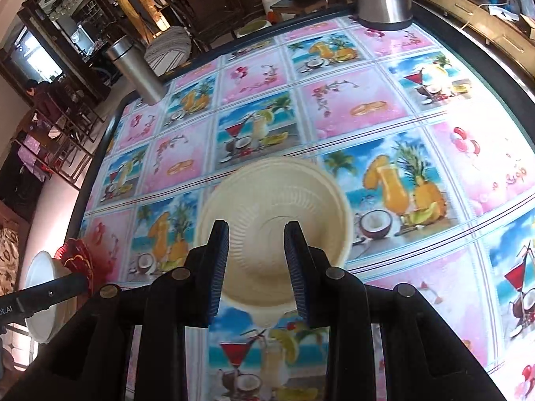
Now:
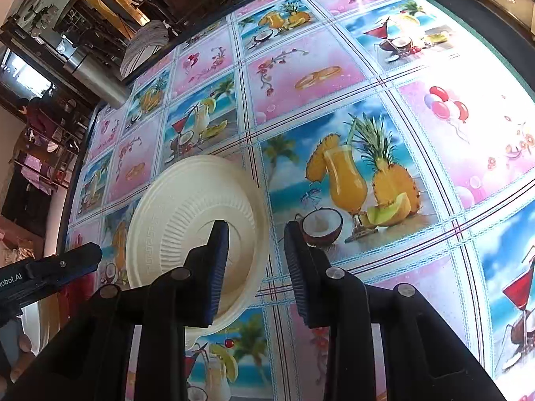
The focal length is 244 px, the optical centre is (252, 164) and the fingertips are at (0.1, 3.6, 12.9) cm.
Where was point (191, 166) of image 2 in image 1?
[274, 167]
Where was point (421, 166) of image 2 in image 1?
[447, 184]
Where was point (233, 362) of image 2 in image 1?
[294, 344]
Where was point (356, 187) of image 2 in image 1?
[401, 196]
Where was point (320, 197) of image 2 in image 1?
[374, 201]
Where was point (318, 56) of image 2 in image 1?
[367, 90]
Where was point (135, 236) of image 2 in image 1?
[204, 226]
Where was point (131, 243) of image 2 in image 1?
[200, 232]
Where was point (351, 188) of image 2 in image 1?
[398, 196]
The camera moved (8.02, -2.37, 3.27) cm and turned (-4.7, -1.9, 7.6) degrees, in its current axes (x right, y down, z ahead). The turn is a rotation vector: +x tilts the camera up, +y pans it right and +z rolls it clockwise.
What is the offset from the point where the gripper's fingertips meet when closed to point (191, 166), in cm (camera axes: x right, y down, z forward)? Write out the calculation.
In image 1: (274, 167)
Lens distortion: small
With the camera's turn undone = (274, 167) rotated by (4.7, 1.9, -7.6) degrees = (281, 143)
Shift in x = 281 - 191 = 90 px
Pixels from centre = 281 - 252 = 29 px
Depth = (focal length · move right - pixels from centre · move ahead) / shift = (244 · 8.02 - 29 · 3.27) / 90 = (1956.88 - 94.83) / 90 = 1862.05 / 90 = 20.7 cm
Right of the camera = (x - centre x) · depth / focal length = (191 - 252) · 20.7 / 244 = -5.2 cm
Down from the camera = (y - centre y) · depth / focal length = (166 - 164) · 20.7 / 244 = 0.2 cm
From the fingertips = (right, down, depth) - fingertips = (-5.2, 0.2, 20.7) - (0.1, 3.6, 12.9) = (-5.3, -3.4, 7.8) cm
Between the fingers? no
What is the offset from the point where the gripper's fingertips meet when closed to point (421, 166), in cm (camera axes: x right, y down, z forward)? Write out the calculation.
In image 1: (447, 184)
Lens distortion: too large to triangulate
Estimated depth ≈ 15.5 cm
Right of the camera ≈ 13.0 cm
Down from the camera ≈ 0.1 cm
From the fingertips = (right, down, depth) - fingertips = (13.0, 0.1, 15.5) - (0.1, 3.6, 12.9) = (12.9, -3.5, 2.6) cm
Between the fingers? no
